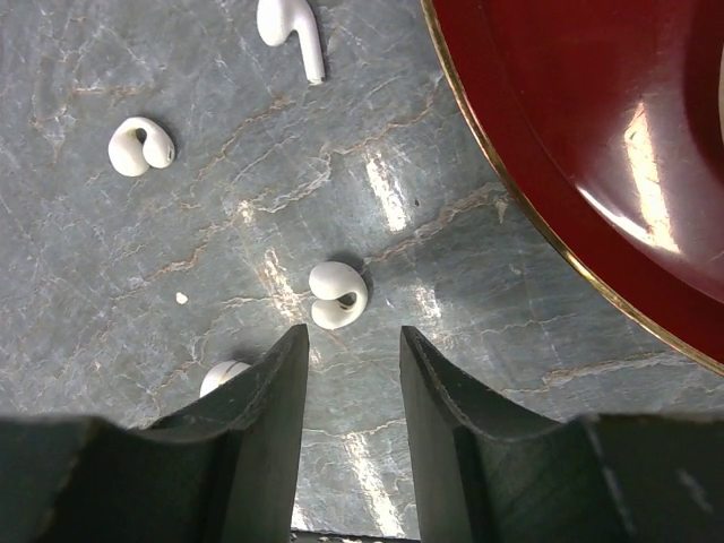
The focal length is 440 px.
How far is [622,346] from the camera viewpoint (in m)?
0.146

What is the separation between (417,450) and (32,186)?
24.1cm

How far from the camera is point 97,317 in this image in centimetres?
25.1

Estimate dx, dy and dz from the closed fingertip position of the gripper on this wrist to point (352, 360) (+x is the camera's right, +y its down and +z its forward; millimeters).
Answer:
(-1, 17, 43)

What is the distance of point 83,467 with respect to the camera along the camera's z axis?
3.2 centimetres

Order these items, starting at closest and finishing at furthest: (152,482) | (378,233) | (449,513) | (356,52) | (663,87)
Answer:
1. (152,482)
2. (449,513)
3. (663,87)
4. (356,52)
5. (378,233)

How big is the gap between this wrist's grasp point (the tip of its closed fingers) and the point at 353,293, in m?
0.033

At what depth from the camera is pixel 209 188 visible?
187mm

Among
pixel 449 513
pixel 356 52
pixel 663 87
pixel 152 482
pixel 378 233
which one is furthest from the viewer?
pixel 378 233

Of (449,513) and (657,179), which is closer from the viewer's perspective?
(449,513)

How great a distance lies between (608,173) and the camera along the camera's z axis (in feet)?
0.411

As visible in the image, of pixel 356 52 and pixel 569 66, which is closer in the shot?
pixel 569 66

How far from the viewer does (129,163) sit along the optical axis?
18.4 centimetres

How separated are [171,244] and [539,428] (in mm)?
186

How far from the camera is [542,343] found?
156 mm

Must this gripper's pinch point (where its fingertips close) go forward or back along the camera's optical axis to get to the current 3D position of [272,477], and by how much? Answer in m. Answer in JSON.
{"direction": "back", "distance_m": 0.066}

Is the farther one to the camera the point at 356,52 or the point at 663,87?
the point at 356,52

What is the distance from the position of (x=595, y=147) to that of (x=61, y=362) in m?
0.320

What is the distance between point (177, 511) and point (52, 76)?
22.2cm

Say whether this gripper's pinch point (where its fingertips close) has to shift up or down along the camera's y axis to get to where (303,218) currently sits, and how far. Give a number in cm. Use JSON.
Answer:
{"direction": "up", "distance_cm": 4.2}

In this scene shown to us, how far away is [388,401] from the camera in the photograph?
192mm

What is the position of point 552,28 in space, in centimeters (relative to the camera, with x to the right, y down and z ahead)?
(5.2, -6.6, 11.8)

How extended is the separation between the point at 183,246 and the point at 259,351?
0.061 m

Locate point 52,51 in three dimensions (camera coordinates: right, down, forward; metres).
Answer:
(-0.135, -0.097, 0.192)

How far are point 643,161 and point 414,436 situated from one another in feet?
0.319

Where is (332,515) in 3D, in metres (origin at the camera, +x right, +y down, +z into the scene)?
(-0.015, 0.131, 0.236)

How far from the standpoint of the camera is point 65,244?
23.8 centimetres
